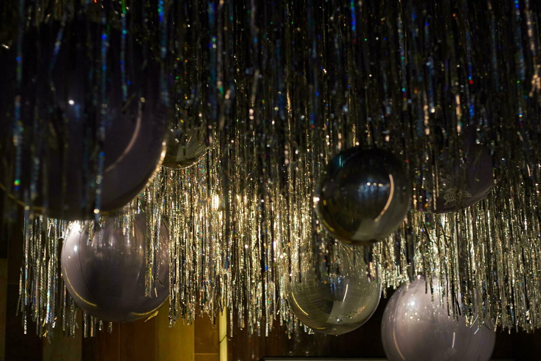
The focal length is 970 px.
Question: What is the distance between the spot at column 19, row 59 and the reflective sphere at column 114, row 271, measured point to point?
Answer: approximately 1.45 m

Question: what is distance of the reflective sphere at column 114, row 271 to the camera
Answer: approximately 3.83 m

Question: Work out which of the spot at column 19, row 59 and the spot at column 436, row 154 is closer to the camera.
Answer: the spot at column 19, row 59

Question: Is the spot at column 151, row 128 or the spot at column 489, row 269 the nearer one?
Answer: the spot at column 151, row 128

